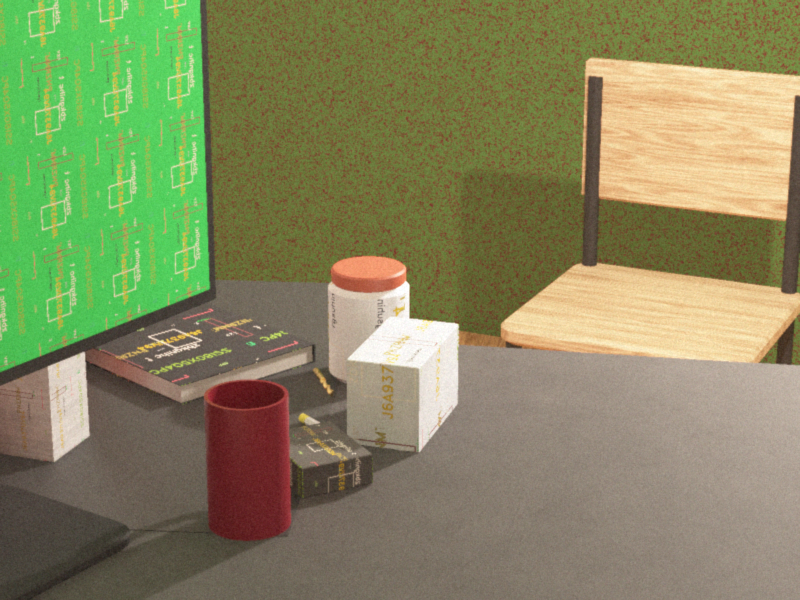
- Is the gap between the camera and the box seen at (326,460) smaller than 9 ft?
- Yep.
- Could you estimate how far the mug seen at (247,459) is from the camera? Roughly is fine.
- 5 ft.
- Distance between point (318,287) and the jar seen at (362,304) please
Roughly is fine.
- 1 ft.
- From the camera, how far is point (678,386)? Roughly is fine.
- 6 ft.
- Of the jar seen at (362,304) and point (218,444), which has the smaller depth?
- Point (218,444).
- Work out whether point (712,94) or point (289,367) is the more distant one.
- Point (712,94).
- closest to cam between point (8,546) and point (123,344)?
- Point (8,546).
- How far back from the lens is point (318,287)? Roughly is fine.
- 7 ft.
